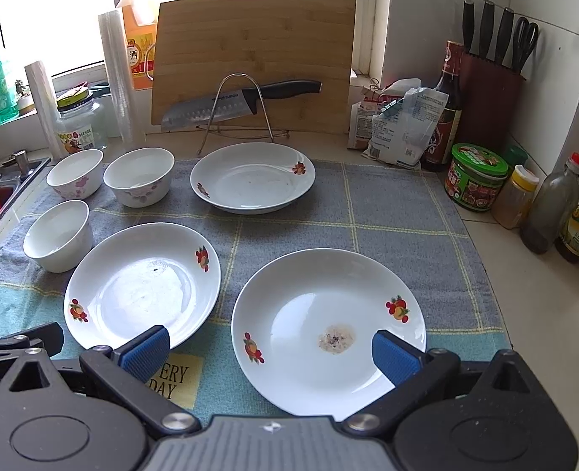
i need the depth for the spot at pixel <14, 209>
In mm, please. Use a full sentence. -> The depth of the spot at pixel <14, 209> is 440 millimetres.
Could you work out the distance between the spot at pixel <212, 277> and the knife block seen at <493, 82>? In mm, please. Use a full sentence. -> The estimated distance from the knife block seen at <493, 82> to the spot at pixel <212, 277> is 547 millimetres.
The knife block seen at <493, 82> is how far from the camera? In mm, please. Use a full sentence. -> The knife block seen at <493, 82> has a depth from the camera of 412 millimetres.
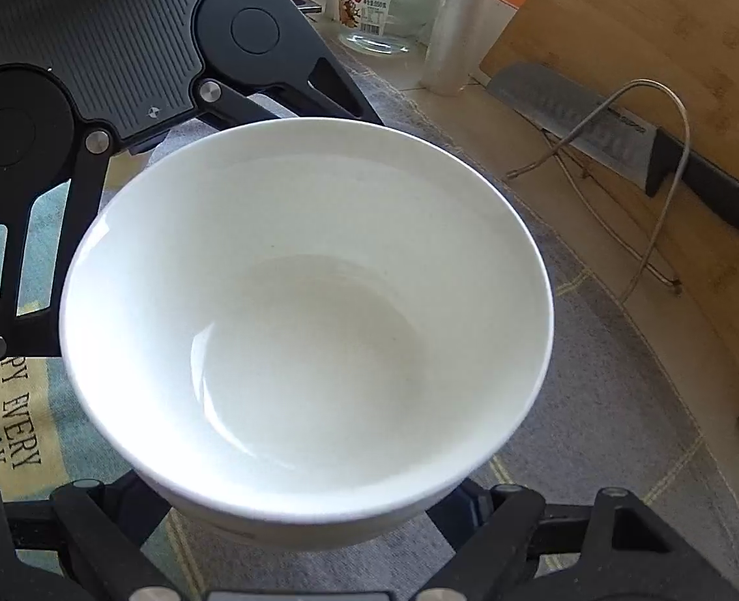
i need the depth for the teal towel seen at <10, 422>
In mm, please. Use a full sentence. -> The depth of the teal towel seen at <10, 422> is 193 millimetres.
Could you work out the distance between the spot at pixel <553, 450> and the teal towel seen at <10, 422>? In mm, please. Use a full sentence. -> The estimated distance from the teal towel seen at <10, 422> to the spot at pixel <553, 450> is 295 millimetres.
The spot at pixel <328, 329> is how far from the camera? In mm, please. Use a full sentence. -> The spot at pixel <328, 329> has a depth from the camera of 139 millimetres.
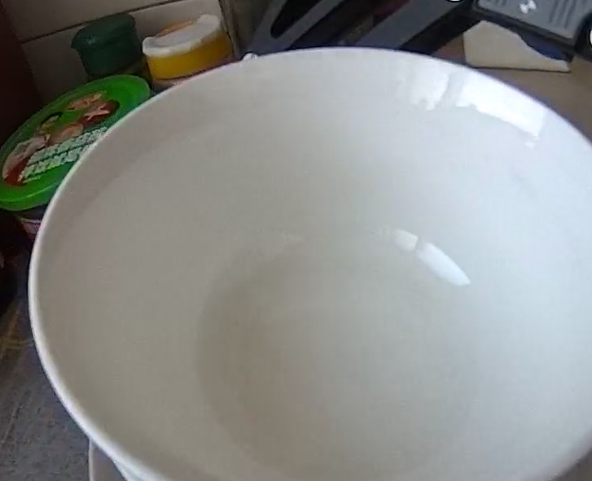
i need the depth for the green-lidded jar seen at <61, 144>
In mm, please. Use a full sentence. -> The depth of the green-lidded jar seen at <61, 144> is 299 millimetres.
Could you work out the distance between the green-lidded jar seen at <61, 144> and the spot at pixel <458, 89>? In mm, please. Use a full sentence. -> The estimated distance from the spot at pixel <458, 89> to the green-lidded jar seen at <61, 144> is 233 millimetres.
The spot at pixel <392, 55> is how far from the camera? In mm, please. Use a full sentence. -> The spot at pixel <392, 55> has a depth from the camera of 134 millimetres.
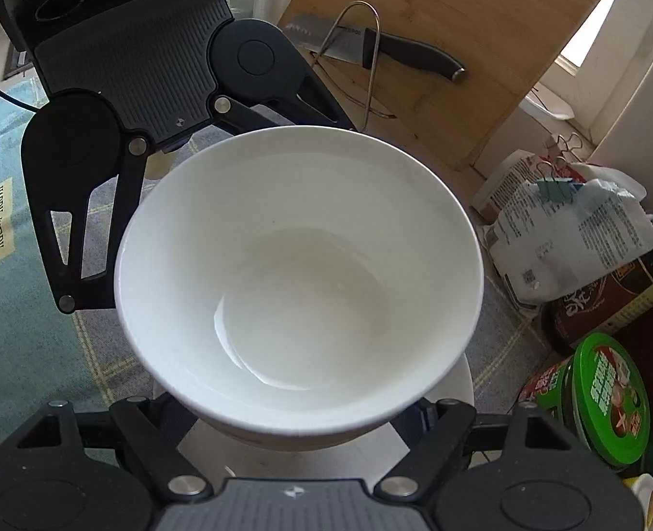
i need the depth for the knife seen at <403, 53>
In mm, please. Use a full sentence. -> The depth of the knife seen at <403, 53> is 306 millimetres.
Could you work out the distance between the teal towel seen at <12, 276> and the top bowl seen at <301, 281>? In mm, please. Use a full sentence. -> The estimated distance from the top bowl seen at <301, 281> to the teal towel seen at <12, 276> is 263 millimetres.
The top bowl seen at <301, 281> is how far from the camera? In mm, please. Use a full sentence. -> The top bowl seen at <301, 281> has a depth from the camera of 140 millimetres.
